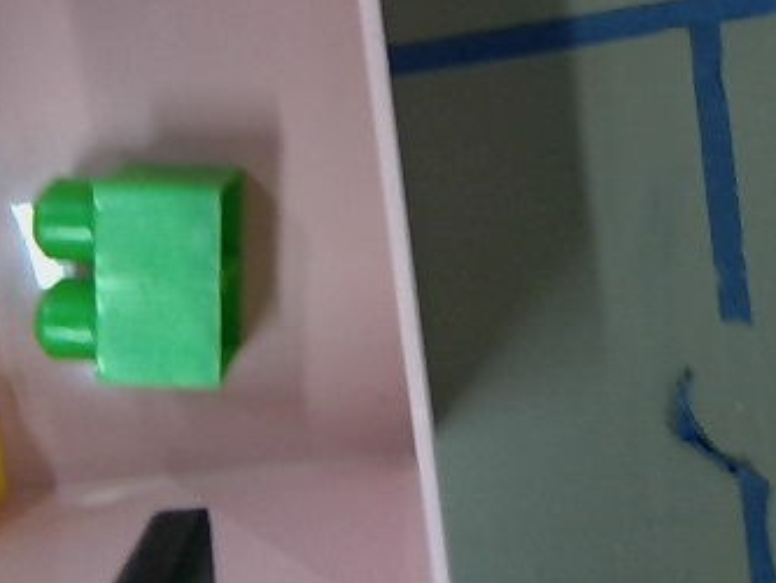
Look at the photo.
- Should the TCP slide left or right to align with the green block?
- Left.
